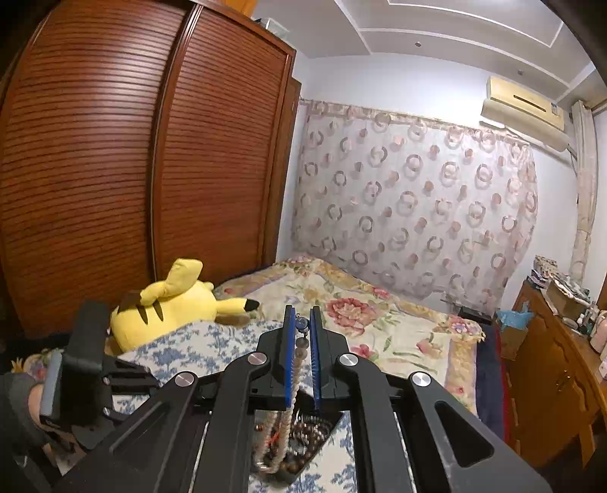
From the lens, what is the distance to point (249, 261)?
140.8 centimetres

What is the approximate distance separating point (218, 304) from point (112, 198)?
571mm

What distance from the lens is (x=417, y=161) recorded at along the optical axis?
1.688m

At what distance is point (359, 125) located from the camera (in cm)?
185.7

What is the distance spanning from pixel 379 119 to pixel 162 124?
1.788m

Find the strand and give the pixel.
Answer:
(300, 349)

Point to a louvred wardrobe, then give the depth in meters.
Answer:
(133, 171), 0.667 meters

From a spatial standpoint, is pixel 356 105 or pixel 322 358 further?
pixel 356 105

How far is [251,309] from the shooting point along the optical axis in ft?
2.764

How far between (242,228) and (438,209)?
60.99 inches

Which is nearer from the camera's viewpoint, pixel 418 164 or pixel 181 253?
pixel 181 253

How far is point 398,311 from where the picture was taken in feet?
3.943

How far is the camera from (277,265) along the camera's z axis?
4.874 ft

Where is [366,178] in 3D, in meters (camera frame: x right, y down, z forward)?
(0.573, -0.689, 1.955)

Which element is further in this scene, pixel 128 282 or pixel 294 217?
pixel 294 217

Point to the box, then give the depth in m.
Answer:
[304, 444], 0.256 m

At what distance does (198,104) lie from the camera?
752 millimetres

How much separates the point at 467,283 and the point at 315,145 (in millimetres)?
1904

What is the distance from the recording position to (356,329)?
1025 mm

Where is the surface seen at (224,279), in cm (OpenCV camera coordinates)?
(-43.8, 13.3, 126.1)
